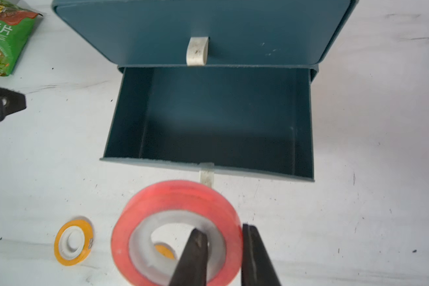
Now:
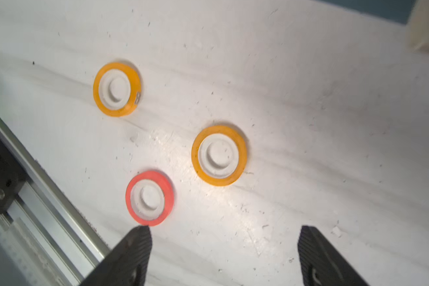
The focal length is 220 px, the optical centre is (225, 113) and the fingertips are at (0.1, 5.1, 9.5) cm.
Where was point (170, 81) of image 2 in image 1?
[114, 223]
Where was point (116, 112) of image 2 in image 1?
[74, 260]
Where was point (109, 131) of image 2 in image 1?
[67, 279]
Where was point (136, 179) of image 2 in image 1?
out of view
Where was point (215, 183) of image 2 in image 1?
out of view
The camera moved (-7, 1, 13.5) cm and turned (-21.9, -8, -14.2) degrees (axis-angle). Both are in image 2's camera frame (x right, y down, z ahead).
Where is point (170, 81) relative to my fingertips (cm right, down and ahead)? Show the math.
Same point in image 1: (114, 223)
Lens distortion: small, but non-square pixels can throw off triangulation
Depth: about 22.6 cm
Right of the camera: about -5.6 cm
Down from the camera: about -3.0 cm
Offset = (right, down, depth) - fingertips = (-5.6, -3.0, 22.6) - (0.1, 5.1, 9.5) = (-5.7, -8.1, 13.1) cm
Would the fingertips close on that exact spot? no
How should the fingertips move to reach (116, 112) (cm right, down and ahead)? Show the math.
Same point in image 1: (74, 260)
Lens distortion: small, but non-square pixels can throw off triangulation
Depth: about 23.4 cm
Right of the camera = (x - centre x) * depth / focal length = (116 - 225) * 23.4 / 220 = -11.6 cm
Down from the camera = (y - centre y) * depth / focal length = (112 - 113) * 23.4 / 220 = -0.1 cm
Offset = (right, down, depth) - fingertips = (-11.6, -0.1, 23.4) - (0.1, 5.1, 9.5) = (-11.7, -5.2, 13.9) cm
Would the fingertips close on that exact spot? no
